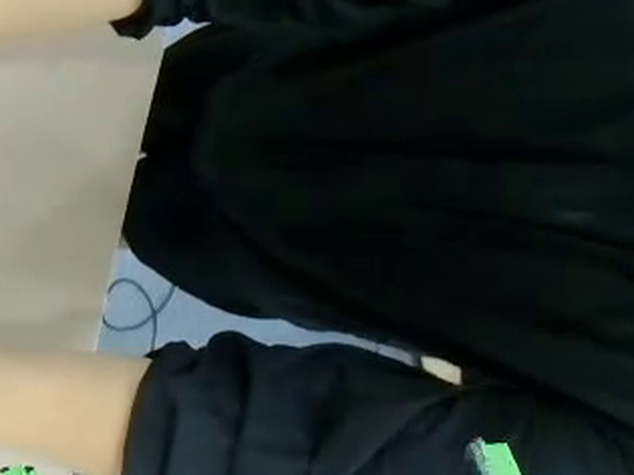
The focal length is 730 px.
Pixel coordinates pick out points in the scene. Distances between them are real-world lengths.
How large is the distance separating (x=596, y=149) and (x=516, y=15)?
0.313 ft

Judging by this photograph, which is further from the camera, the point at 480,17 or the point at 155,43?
the point at 155,43

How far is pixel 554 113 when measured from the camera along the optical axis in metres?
0.427

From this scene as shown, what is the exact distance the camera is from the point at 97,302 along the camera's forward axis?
1.902 feet

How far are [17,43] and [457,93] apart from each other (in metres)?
0.323

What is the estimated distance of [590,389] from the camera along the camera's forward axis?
0.403 metres

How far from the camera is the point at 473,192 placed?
465mm

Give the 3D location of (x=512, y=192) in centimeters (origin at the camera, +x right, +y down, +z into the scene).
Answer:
(12.2, -2.9, 44.7)

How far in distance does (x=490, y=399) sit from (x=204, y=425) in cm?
16.9

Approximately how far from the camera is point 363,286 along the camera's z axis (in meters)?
0.528

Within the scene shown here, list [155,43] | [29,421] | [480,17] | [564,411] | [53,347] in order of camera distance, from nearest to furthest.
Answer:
[29,421] → [564,411] → [480,17] → [53,347] → [155,43]

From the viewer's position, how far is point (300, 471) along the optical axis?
1.322ft

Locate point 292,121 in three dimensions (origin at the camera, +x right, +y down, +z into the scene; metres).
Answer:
(-0.017, -0.088, 0.555)

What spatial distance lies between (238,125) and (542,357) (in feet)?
1.002

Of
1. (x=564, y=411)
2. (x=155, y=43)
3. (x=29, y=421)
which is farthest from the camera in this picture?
(x=155, y=43)

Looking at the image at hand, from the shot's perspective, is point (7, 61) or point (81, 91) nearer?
point (7, 61)

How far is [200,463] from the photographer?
39.6 centimetres

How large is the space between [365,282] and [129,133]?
9.13 inches

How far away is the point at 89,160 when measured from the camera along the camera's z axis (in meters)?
0.565

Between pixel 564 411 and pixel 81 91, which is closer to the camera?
pixel 564 411

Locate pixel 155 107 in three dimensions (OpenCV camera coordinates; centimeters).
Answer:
(-15.1, -12.5, 68.2)

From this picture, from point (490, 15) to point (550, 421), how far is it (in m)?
0.250

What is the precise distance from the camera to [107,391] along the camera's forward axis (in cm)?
40.1
